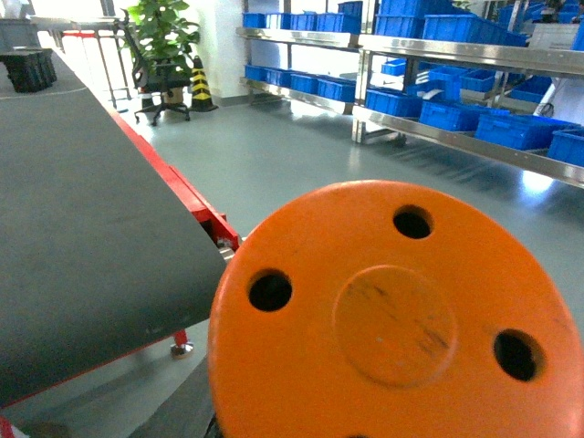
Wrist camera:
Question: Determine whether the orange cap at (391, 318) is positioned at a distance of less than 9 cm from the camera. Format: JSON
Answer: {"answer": true}

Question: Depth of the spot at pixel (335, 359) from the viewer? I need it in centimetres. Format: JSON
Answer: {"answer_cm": 6.8}

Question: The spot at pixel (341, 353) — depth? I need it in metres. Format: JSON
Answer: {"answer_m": 0.068}

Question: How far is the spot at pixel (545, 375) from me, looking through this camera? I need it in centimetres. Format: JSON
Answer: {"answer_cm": 6.5}

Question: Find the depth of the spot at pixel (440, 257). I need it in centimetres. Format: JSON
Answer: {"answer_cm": 7.7}

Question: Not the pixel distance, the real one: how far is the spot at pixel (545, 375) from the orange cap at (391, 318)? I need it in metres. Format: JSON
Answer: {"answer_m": 0.028}

